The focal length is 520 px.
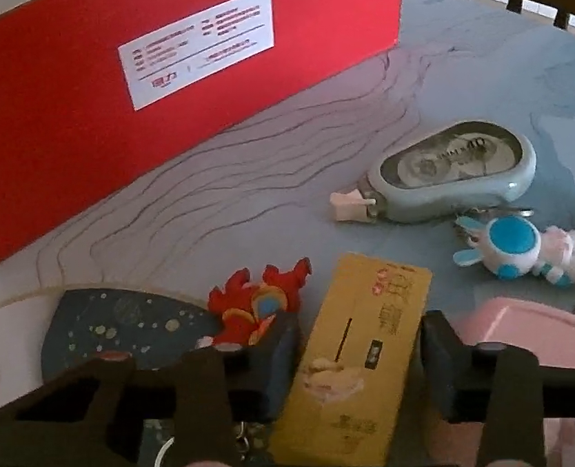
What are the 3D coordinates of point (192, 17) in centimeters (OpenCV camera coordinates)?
(-4.5, -9.5, 21.4)

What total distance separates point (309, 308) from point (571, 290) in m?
0.104

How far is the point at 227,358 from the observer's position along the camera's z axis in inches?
4.27

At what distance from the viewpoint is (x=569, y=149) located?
23.7 cm

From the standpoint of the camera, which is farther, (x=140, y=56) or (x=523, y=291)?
(x=140, y=56)

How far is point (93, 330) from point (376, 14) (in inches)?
9.21

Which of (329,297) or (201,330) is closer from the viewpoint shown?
(329,297)

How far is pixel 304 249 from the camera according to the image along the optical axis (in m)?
0.215

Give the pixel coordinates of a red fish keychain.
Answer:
(262, 306)

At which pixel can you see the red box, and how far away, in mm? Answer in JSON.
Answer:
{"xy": [145, 85], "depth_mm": 223}

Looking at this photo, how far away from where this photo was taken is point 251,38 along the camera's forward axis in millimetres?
243

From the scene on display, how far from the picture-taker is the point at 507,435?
6.8cm

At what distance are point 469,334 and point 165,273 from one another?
4.95 inches

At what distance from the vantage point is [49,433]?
2.74 inches

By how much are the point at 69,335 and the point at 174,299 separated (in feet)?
0.158

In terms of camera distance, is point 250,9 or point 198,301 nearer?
point 198,301

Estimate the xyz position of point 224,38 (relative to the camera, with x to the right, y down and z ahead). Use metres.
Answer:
(-0.032, -0.093, 0.234)

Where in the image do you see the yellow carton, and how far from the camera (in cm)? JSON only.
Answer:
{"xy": [362, 354], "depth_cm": 14.2}

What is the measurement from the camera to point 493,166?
216 millimetres

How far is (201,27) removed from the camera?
8.70 inches
